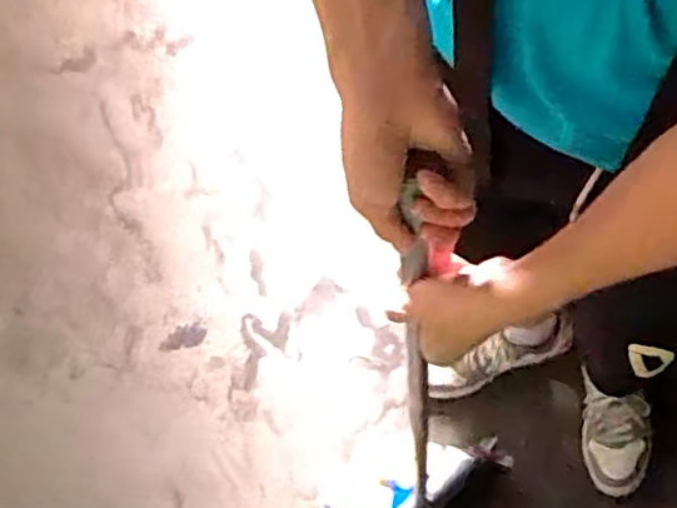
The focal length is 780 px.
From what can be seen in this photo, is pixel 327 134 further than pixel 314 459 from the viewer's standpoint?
Yes

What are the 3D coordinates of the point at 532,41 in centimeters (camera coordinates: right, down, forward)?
(11.5, -12.5, 45.4)

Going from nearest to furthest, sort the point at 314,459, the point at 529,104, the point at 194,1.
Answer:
the point at 529,104 → the point at 314,459 → the point at 194,1

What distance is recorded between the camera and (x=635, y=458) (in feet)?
3.631

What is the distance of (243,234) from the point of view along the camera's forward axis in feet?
4.485

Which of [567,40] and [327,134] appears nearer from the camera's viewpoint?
[567,40]

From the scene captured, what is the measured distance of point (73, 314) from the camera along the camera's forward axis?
1387mm

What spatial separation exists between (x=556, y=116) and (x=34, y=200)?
118.1cm

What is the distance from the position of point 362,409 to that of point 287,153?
46.3 cm

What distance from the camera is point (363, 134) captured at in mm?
430

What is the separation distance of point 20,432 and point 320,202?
602 mm

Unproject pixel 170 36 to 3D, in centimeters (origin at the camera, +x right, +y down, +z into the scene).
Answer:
(-30.9, -40.8, 153.8)

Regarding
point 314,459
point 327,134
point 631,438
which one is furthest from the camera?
point 327,134

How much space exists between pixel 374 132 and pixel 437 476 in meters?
0.783

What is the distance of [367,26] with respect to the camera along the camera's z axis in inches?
16.04

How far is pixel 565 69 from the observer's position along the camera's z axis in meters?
0.451

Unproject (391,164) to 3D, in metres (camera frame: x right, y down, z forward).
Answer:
(0.030, -0.050, 0.440)

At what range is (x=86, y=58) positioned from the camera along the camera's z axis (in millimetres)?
1525

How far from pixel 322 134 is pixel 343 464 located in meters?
0.565

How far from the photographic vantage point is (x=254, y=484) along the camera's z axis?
1.242 metres

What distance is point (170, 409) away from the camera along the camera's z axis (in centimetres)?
129.8

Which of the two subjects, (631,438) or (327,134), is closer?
(631,438)

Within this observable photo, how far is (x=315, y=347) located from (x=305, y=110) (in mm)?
422
